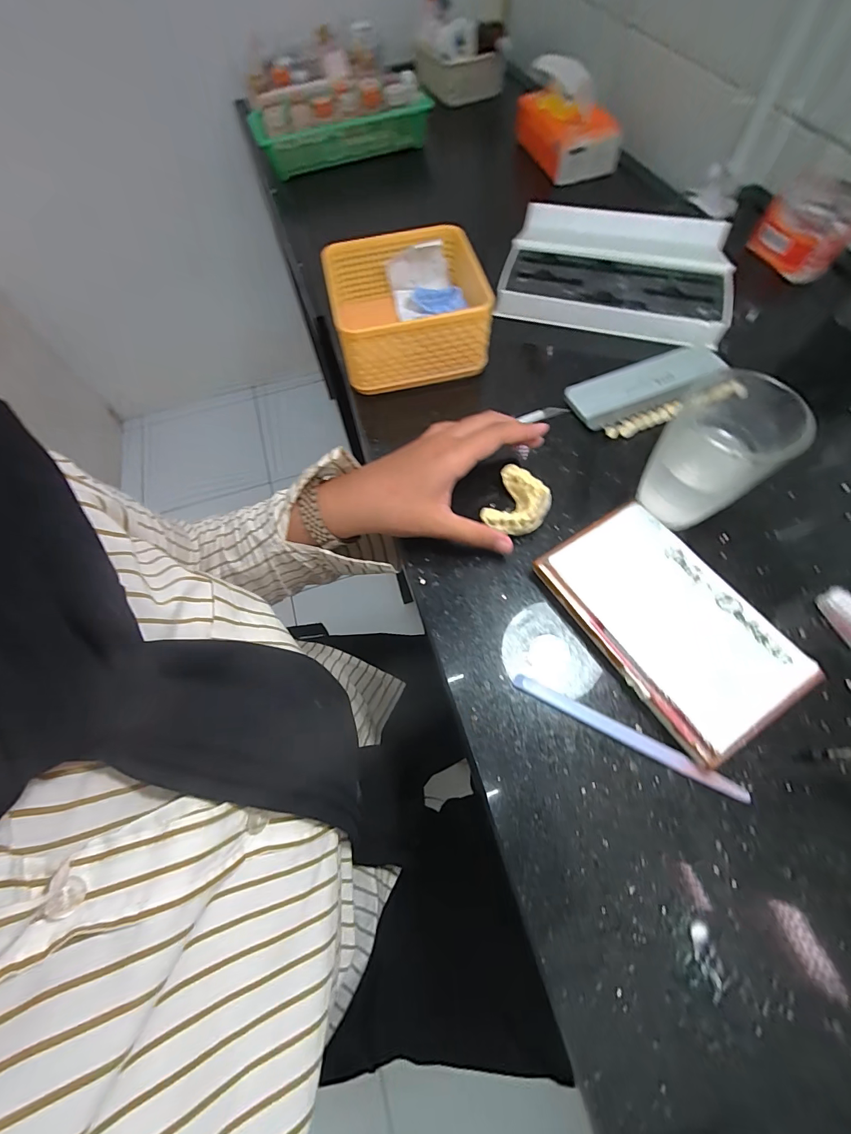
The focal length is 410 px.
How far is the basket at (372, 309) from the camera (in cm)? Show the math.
Endpoints: (332, 324), (493, 292)
True size ≈ 15.4 cm
Size in the image = √((493 − 332)² + (324 − 292)²) = 164 px
Depth = focal length × true size ÷ size in the image = 410 × 15.4 ÷ 164 = 38.5 cm
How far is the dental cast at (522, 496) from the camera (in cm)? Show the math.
Endpoints: (529, 471), (498, 531)
True size ≈ 5.1 cm
Size in the image = √((529 − 498)² + (531 − 471)²) = 68 px
Depth = focal length × true size ÷ size in the image = 410 × 5.1 ÷ 68 = 30.8 cm
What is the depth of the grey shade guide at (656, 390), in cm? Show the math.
Endpoints: (573, 413), (723, 360)
True size ≈ 13.8 cm
Size in the image = √((723 − 573)² + (413 − 360)²) = 159 px
Depth = focal length × true size ÷ size in the image = 410 × 13.8 ÷ 159 = 35.6 cm
